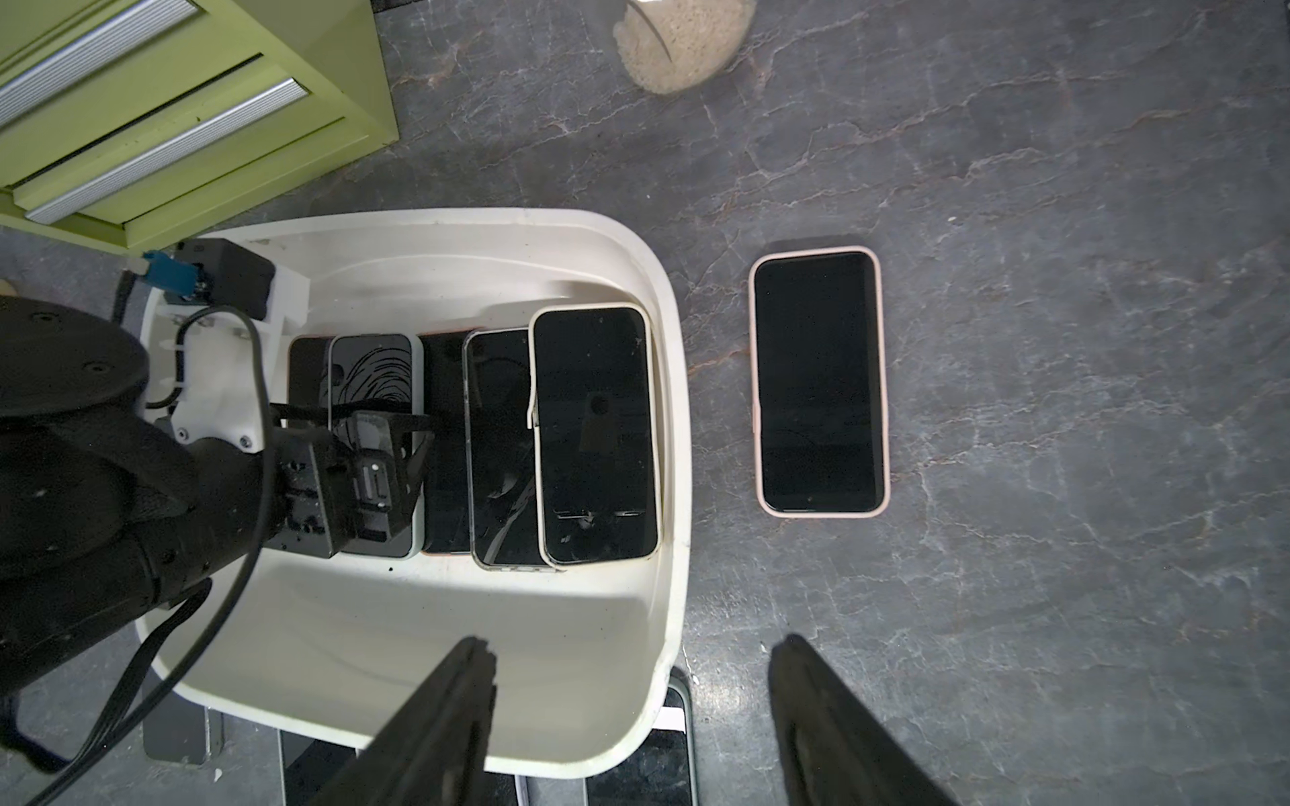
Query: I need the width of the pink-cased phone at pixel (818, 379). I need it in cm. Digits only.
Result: 7.7
